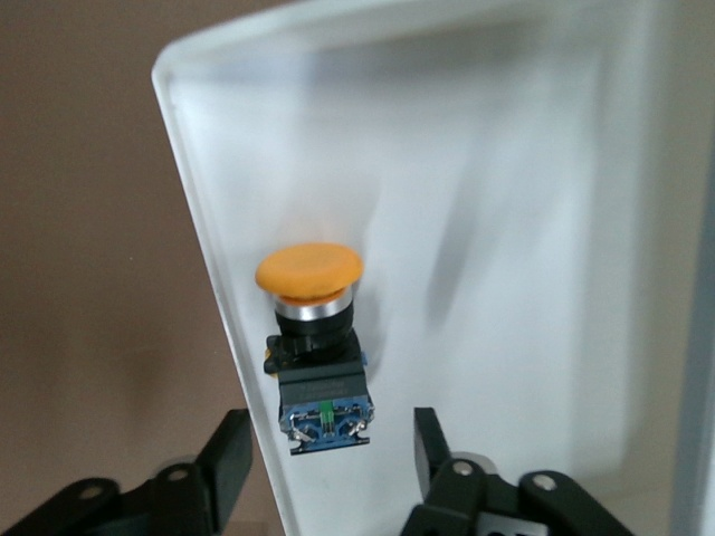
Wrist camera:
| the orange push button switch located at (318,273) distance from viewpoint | 21 centimetres. |
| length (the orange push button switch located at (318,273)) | 5 centimetres. |
